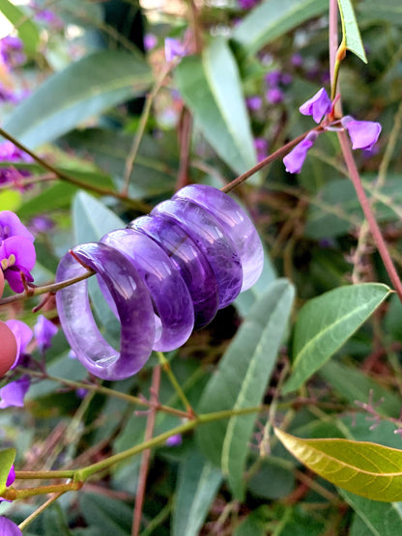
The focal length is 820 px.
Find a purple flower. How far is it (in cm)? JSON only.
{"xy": [19, 337], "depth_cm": 13.2}
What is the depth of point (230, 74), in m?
0.20
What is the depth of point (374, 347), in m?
0.23
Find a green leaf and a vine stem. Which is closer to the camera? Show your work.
Green leaf: pixel (244, 381), depth ≈ 17.2 cm
Vine stem: pixel (267, 161), depth ≈ 11.6 cm
Compare the depths: 11.6 < 17.2
Closer: vine stem
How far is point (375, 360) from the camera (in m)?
0.24
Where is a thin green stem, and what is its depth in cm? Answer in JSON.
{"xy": [105, 392], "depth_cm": 15.5}
